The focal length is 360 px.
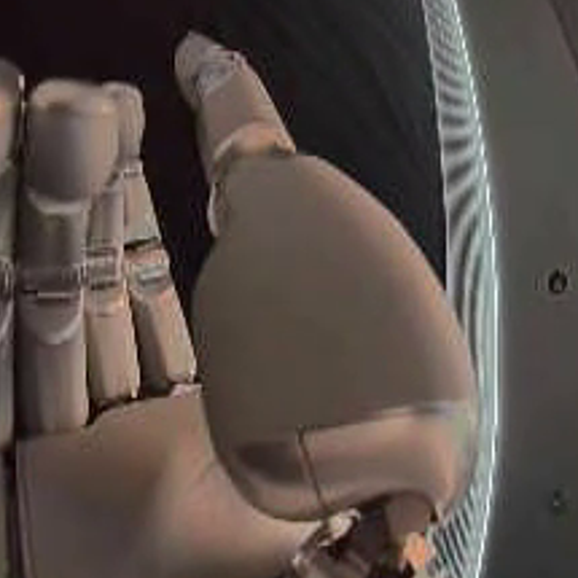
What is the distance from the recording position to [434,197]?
4.688 feet

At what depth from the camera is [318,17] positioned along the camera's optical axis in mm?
1055

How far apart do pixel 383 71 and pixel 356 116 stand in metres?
0.333

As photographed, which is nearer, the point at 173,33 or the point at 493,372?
the point at 173,33

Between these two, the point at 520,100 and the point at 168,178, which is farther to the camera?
the point at 520,100

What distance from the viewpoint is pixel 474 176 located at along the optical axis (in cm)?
150.6

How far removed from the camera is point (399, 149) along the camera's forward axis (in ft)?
4.186

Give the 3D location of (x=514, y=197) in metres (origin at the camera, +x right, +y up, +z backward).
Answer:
(0.973, 0.251, -1.412)

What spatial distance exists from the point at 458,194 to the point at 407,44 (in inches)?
23.87

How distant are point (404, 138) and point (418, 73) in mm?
424

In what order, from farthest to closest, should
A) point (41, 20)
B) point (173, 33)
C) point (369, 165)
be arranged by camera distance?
point (369, 165) > point (173, 33) > point (41, 20)

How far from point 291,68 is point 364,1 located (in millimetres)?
666

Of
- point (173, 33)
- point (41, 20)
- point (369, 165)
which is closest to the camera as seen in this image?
point (41, 20)

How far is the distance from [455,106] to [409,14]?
0.460m

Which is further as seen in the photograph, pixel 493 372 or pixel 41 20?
pixel 493 372

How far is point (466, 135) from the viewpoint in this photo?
1.553m

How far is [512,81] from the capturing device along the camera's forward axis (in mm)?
1485

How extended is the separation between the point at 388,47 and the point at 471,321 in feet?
3.052

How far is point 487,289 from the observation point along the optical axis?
4.592ft

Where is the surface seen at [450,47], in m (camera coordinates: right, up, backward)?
(0.917, 0.960, -1.696)

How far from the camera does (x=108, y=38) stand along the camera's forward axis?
22.19 inches

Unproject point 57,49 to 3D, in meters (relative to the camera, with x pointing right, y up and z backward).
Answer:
(-0.406, 0.333, -0.490)

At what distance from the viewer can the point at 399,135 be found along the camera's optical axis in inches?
50.89
